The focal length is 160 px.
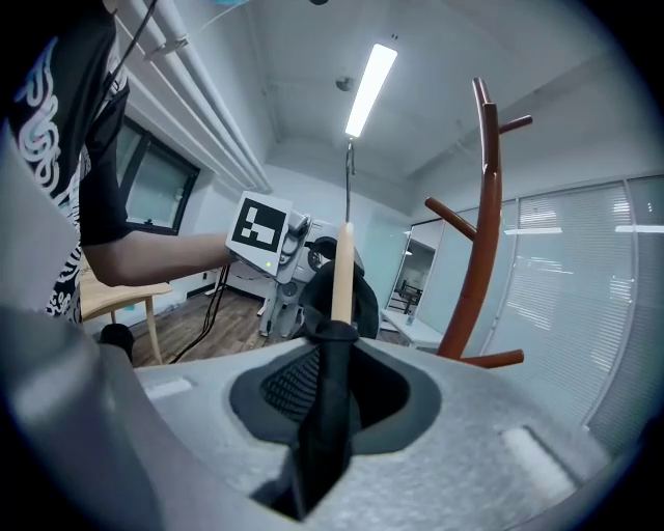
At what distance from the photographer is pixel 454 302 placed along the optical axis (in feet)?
5.174

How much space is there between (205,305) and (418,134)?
401.7 centimetres

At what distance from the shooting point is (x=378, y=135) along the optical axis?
207.7cm

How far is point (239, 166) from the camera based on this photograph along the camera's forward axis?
1.759 metres

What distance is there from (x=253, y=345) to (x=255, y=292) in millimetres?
1389

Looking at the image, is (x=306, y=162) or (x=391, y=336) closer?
(x=306, y=162)

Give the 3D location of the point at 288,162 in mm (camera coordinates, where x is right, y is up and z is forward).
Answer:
(-842, 1868, 2565)

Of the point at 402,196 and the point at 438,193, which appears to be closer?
the point at 438,193

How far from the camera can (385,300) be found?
9.827ft

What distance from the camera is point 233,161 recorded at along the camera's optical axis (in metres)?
1.608

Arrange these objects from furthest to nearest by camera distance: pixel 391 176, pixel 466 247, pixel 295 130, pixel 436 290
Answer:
pixel 391 176
pixel 295 130
pixel 436 290
pixel 466 247

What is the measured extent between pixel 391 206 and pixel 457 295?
1.991m

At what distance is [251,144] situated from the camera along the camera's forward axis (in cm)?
190.9

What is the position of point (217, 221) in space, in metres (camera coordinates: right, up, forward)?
(-1.808, 0.642, 2.060)

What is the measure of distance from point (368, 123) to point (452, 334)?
9.279ft

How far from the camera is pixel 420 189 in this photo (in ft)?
8.975

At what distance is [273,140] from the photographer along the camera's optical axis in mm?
2431

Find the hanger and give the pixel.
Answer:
(339, 276)
